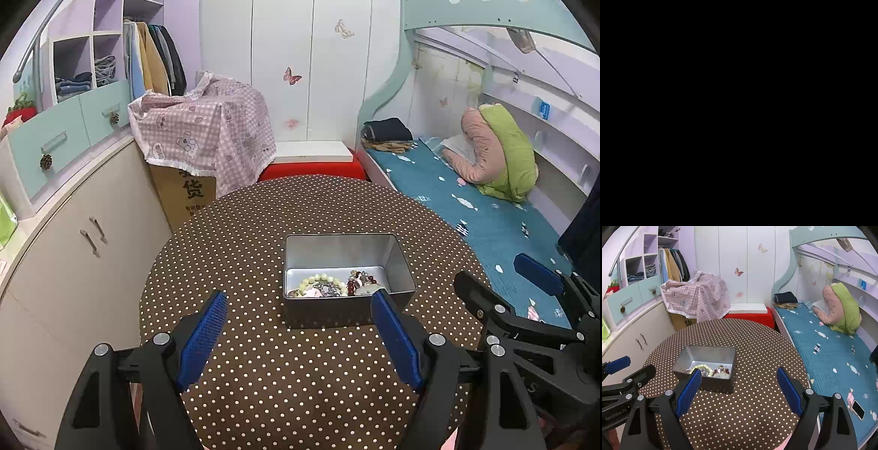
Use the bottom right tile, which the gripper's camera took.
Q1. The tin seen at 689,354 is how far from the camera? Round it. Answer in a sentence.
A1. The tin seen at 689,354 lies at roughly 30 cm from the camera.

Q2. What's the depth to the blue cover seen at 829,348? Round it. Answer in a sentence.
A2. From where the picture was taken, the blue cover seen at 829,348 is about 75 cm away.

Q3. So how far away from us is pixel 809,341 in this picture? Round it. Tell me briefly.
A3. The scene depth at pixel 809,341 is 83 cm.

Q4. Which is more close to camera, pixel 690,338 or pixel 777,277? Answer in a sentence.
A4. Of pixel 690,338 and pixel 777,277, the camera is closer to pixel 690,338.

